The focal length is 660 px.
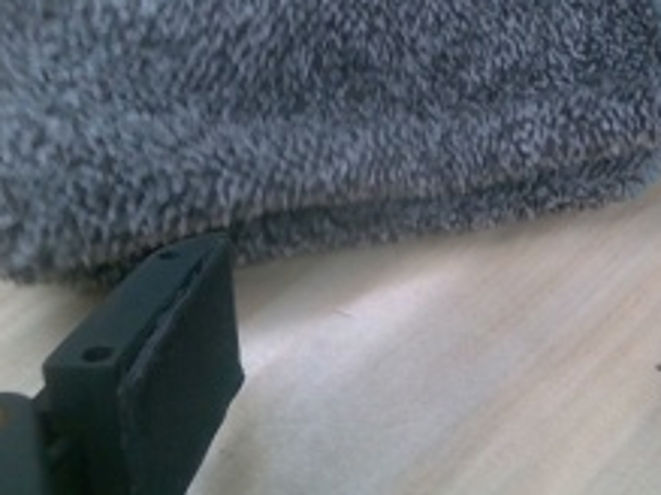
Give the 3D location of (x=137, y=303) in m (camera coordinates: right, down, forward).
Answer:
(-0.022, 0.006, 0.079)

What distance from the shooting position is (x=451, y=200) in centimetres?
14.0

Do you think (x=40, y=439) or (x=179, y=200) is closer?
(x=40, y=439)

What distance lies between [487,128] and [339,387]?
0.195 feet

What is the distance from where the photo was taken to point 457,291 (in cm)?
14.2

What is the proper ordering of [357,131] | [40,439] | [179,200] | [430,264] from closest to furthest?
[40,439]
[179,200]
[357,131]
[430,264]

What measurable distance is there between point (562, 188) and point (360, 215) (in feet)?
0.15

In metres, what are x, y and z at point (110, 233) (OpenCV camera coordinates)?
(-0.034, -0.002, 0.105)

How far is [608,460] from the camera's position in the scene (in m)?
0.13

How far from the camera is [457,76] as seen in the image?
12.8 centimetres

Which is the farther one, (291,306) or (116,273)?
(291,306)

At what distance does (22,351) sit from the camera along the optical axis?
131 mm

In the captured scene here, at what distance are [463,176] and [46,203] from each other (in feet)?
0.25

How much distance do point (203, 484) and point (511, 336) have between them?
0.222ft

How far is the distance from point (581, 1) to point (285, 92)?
6.5 centimetres

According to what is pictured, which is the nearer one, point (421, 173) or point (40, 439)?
point (40, 439)

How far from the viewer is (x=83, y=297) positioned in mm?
134

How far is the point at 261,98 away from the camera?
121 millimetres

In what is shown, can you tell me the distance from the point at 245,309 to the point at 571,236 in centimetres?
7.6

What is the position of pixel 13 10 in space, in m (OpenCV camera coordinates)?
(-0.055, -0.041, 0.118)

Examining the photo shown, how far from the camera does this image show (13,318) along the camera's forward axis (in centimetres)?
13.4

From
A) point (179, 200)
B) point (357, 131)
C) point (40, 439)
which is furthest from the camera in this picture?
point (357, 131)

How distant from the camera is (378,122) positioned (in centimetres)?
12.6
